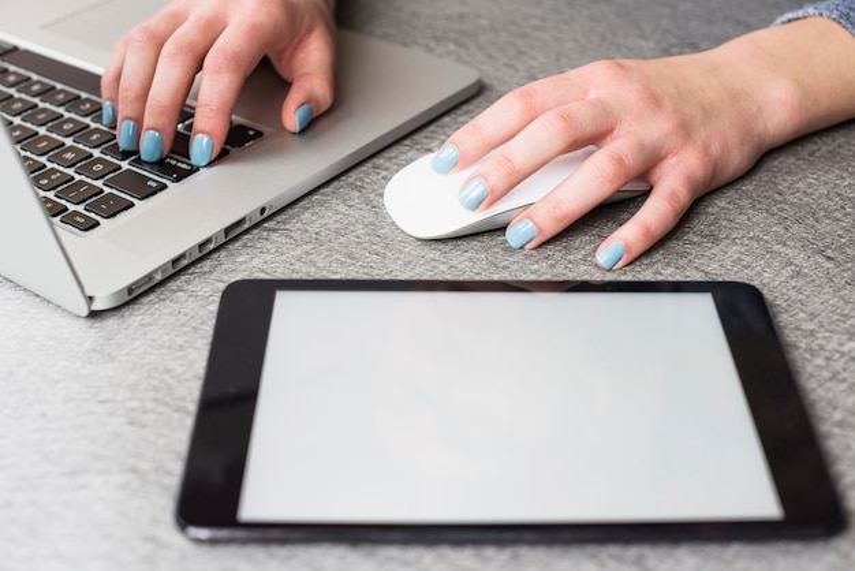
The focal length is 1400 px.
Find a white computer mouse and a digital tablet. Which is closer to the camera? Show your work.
White computer mouse: at (447, 212), depth ≈ 54.0 cm
Digital tablet: at (499, 417), depth ≈ 45.8 cm
Comparison: 45.8 < 54.0
Closer: digital tablet
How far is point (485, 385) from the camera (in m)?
0.47
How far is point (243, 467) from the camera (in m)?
0.44
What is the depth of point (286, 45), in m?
0.63
